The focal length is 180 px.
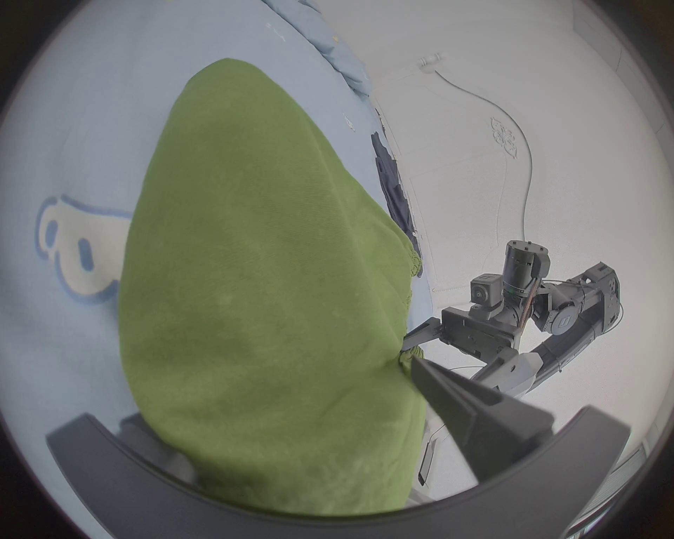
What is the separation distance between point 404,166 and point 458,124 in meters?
0.352

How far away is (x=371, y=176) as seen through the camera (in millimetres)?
352

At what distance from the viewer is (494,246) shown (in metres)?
0.602

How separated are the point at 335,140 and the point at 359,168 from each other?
0.079 metres

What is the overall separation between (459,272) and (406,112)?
86.1cm

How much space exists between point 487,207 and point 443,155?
0.308 metres

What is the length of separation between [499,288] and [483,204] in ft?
2.273

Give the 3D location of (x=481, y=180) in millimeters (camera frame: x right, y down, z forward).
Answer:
(621, -386, 603)

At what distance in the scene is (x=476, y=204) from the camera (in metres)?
0.628

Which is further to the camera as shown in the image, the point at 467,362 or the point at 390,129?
the point at 390,129

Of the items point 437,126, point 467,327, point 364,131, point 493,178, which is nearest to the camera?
point 467,327

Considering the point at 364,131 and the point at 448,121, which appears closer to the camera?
the point at 364,131

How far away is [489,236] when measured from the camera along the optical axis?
2.000 ft

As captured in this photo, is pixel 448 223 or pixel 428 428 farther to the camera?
pixel 448 223

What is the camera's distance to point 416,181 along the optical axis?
76.1 centimetres

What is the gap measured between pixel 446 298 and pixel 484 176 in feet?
1.838

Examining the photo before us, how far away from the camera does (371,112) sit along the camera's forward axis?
2.143 feet

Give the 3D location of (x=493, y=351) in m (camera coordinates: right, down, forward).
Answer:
(0.164, 0.085, 0.143)

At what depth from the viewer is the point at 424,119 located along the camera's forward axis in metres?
0.697

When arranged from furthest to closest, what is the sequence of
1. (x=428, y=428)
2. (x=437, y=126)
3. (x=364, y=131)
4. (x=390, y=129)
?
1. (x=390, y=129)
2. (x=437, y=126)
3. (x=364, y=131)
4. (x=428, y=428)

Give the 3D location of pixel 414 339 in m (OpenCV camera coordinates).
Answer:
(0.097, 0.087, 0.210)

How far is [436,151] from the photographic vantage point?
0.692 meters

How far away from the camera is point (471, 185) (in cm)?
62.9
